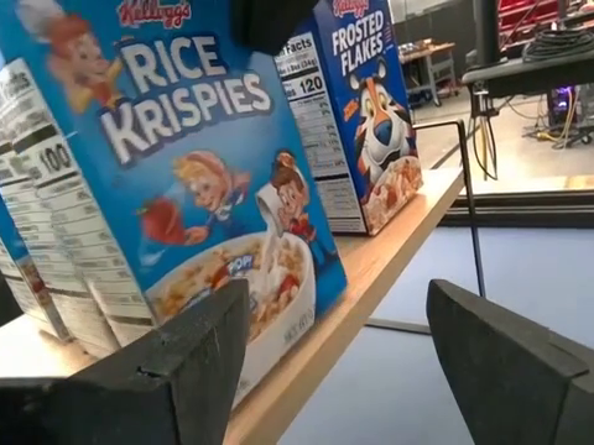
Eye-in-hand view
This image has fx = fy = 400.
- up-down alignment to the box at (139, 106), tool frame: Up: 0.050 m.
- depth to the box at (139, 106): 0.096 m.
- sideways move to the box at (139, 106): Left: 0.049 m.
